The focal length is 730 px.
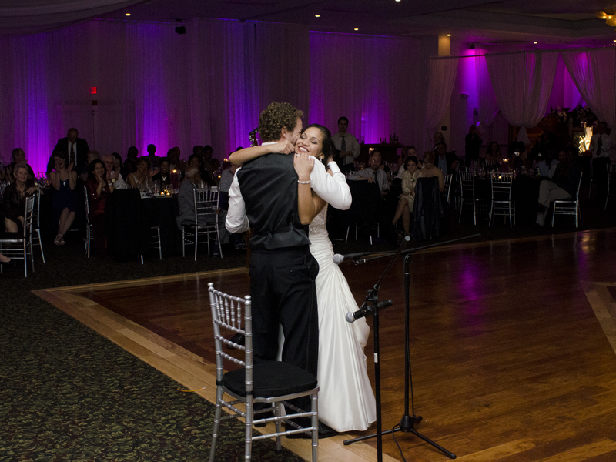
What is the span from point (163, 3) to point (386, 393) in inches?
370

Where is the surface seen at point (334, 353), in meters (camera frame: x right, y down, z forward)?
(0.12, 0.54, 3.19)

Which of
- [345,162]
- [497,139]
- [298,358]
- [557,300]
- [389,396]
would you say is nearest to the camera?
[298,358]

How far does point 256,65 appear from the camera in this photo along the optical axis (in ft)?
45.9

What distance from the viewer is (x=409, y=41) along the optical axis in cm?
1692

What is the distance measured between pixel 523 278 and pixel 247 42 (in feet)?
28.3

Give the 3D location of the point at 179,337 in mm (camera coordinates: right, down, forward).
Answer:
(-885, 732, 5006)

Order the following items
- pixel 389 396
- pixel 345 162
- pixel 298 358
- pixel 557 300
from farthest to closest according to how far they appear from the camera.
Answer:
pixel 345 162 > pixel 557 300 > pixel 389 396 > pixel 298 358

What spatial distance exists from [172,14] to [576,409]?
11.0 metres

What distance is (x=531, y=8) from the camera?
14807 mm

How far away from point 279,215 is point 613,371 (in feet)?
7.78

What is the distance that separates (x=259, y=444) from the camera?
10.7ft

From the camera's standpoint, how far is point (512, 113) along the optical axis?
53.0 ft

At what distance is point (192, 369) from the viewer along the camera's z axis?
169 inches

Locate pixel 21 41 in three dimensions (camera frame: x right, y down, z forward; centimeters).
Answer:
(-511, -339, 1306)

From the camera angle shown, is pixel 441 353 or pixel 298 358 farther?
pixel 441 353

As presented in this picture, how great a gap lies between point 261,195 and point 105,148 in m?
11.2

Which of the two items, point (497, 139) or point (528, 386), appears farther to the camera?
point (497, 139)

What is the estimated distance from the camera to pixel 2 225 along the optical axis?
7830mm

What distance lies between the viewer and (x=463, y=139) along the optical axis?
17960 mm

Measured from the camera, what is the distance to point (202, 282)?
22.9 feet

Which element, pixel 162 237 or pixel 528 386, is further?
pixel 162 237

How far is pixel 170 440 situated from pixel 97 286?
379cm
